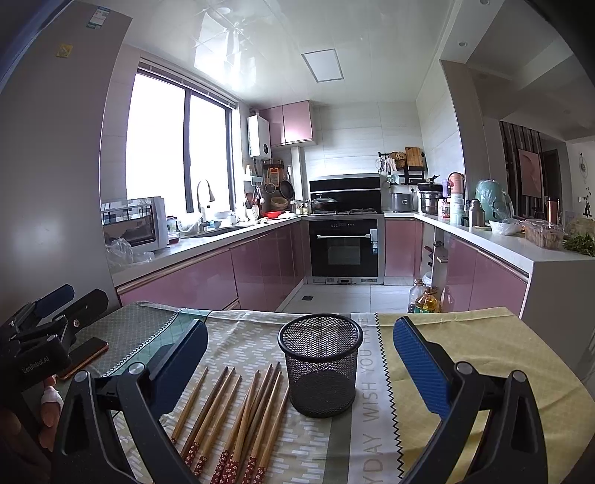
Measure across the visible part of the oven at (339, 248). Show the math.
True size ≈ 80.9 cm
Opposite edges: (309, 248), (383, 249)
Apparent size = √((383 - 309)² + (249 - 248)²) = 74 px
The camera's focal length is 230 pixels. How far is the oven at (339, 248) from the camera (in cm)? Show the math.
Depth = focal length × true size / apparent size = 230 × 80.9 / 74 = 251.4 cm
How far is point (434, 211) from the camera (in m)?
1.803
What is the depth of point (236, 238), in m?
1.297
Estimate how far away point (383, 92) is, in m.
2.071
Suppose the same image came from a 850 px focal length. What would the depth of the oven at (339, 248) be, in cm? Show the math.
Depth = focal length × true size / apparent size = 850 × 80.9 / 74 = 929.3 cm
